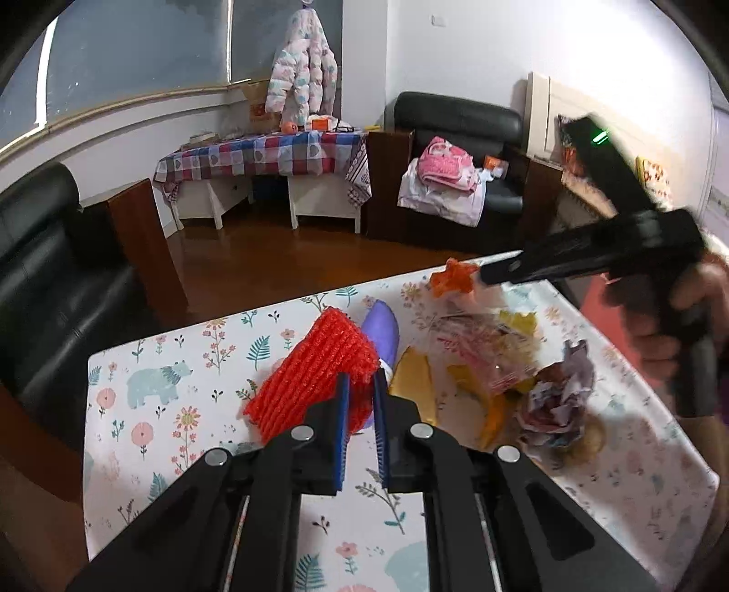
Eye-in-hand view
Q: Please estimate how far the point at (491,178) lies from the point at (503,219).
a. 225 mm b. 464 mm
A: a
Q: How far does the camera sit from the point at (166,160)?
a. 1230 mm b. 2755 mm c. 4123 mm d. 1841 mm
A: a
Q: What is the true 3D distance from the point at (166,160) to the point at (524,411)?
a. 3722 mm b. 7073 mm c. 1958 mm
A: c
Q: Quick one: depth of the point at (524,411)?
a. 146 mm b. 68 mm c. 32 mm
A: a
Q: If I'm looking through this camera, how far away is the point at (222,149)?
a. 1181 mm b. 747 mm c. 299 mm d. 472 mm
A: a
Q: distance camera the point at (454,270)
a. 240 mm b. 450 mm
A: a
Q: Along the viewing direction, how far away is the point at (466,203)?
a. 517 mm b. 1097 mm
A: b
